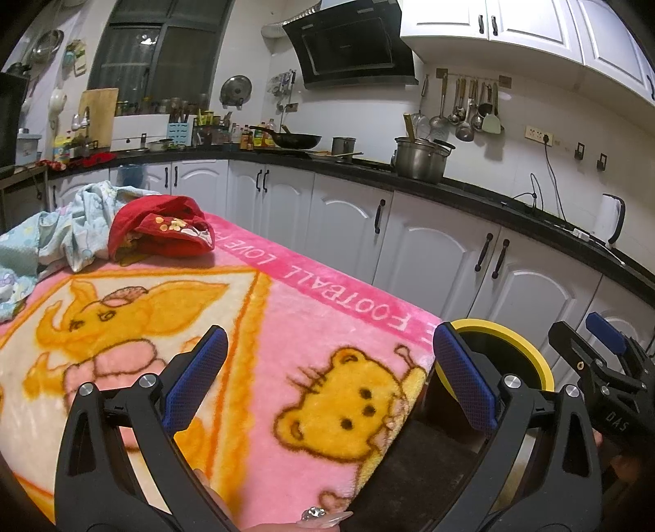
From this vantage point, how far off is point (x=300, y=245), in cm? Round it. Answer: 125 centimeters.
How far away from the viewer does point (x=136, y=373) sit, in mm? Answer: Maybe 191 millimeters.
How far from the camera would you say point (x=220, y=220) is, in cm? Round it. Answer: Its depth is about 69 centimeters.
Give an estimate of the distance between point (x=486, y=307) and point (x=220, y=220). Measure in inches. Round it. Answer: About 35 inches.
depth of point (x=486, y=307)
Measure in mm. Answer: The camera is 694 millimeters from point (x=486, y=307).
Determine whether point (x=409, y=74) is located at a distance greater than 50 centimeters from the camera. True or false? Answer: True.
